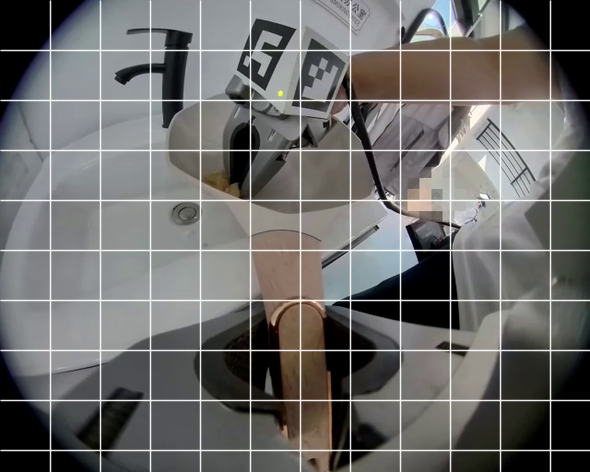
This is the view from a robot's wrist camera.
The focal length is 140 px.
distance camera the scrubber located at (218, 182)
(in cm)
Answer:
15.7 centimeters
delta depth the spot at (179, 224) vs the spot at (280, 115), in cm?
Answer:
12.1 centimeters
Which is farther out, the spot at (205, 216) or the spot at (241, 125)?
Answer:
the spot at (205, 216)
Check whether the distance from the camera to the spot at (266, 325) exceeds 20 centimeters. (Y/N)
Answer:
N
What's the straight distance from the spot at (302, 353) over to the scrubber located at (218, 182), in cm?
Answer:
19.7 centimeters
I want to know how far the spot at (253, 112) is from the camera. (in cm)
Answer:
11.0 centimeters
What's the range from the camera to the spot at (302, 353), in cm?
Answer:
7.9 centimeters
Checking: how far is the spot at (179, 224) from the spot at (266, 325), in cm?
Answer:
25.7 centimeters
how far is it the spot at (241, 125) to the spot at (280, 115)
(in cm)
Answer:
5.6 centimeters
